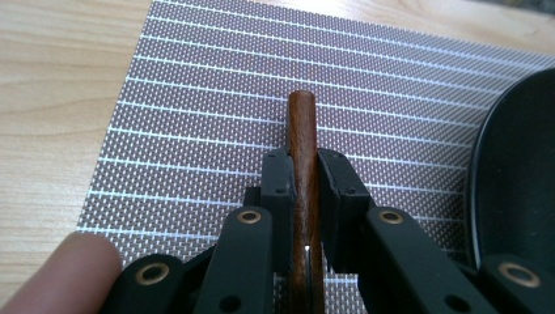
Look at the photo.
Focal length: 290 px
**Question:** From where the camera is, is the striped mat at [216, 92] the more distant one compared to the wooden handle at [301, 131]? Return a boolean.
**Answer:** True

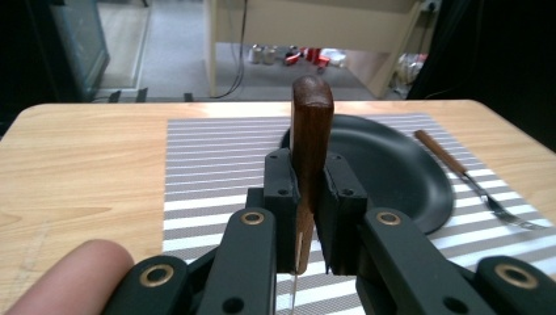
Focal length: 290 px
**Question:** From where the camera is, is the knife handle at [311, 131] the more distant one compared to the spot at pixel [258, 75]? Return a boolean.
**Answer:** False

